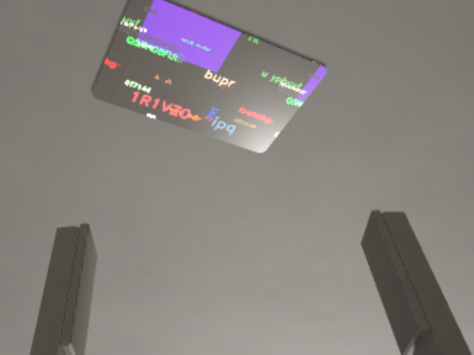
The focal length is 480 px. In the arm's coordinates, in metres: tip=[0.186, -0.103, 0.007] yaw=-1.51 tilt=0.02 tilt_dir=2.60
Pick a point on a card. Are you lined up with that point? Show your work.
Card: at (202, 74)
Where the gripper would land: (210, 55)
Error right in the image ≈ -0.003 m
Error up in the image ≈ -0.010 m
Image right, in the arm's axes = (cos(yaw), sin(yaw)) = (cos(-1.51), sin(-1.51)) = (0.061, -0.998)
Image up, in the arm's axes = (-sin(yaw), cos(yaw)) = (0.998, 0.061)
Move = error right × image right + error up × image up = -0.003 × (0.061, -0.998) + (-0.010) × (0.998, 0.061) = (-0.010, 0.002) m
New position = tip + move = (0.186, -0.103) + (-0.010, 0.002) = (0.176, -0.101) m
Distance to move = √((-0.010)² + 0.002²) = 0.010 m
Lined up (within 0.02 m)? 0.010 < 0.02, so yes
